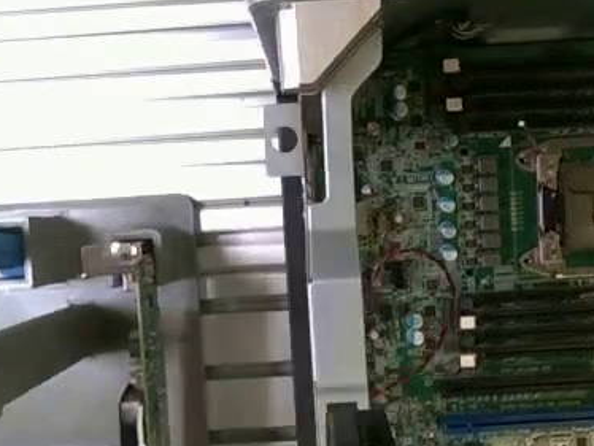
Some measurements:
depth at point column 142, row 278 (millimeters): 295
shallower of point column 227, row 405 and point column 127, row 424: point column 127, row 424
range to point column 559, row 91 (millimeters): 342
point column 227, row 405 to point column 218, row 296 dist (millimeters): 65
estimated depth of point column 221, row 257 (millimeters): 368
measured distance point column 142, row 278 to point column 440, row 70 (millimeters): 189
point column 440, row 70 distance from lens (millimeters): 336
